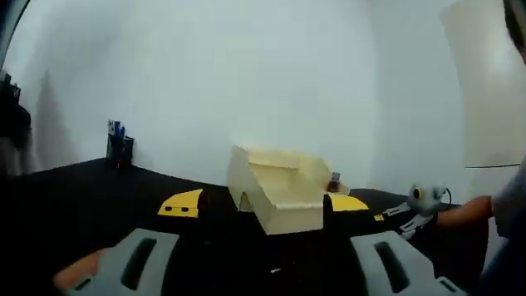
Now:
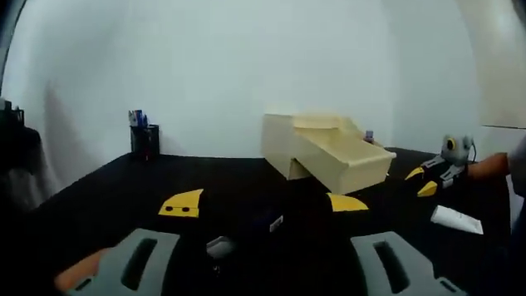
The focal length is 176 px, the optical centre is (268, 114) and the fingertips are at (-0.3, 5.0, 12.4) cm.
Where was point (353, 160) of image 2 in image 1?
[285, 203]
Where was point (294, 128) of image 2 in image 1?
[250, 164]
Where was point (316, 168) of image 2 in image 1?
[256, 205]
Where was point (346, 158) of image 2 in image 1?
[280, 200]
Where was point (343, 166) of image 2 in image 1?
[272, 208]
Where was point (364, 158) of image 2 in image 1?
[298, 203]
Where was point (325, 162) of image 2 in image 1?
[261, 201]
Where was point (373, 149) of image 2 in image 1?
[317, 194]
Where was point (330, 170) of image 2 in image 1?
[264, 210]
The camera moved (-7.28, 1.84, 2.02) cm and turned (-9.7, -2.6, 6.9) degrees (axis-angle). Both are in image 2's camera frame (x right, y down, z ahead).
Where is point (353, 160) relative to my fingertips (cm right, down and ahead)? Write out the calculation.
Match in image 1: (285, 203)
Lens distortion: too large to triangulate
Depth by eye ≈ 21.6 cm
Right of the camera ≈ 11.8 cm
Down from the camera ≈ 6.3 cm
Offset = (right, down, depth) - fingertips = (11.8, 6.3, 21.6) - (-0.3, 5.0, 12.4) = (12.1, 1.3, 9.2) cm
Between the fingers? no
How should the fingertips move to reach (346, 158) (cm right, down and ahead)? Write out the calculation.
Match in image 1: (280, 200)
Lens distortion: too large to triangulate
Depth by eye ≈ 22.9 cm
Right of the camera ≈ 11.2 cm
Down from the camera ≈ 6.2 cm
Offset = (right, down, depth) - fingertips = (11.2, 6.2, 22.9) - (-0.3, 5.0, 12.4) = (11.5, 1.2, 10.5) cm
Between the fingers? no
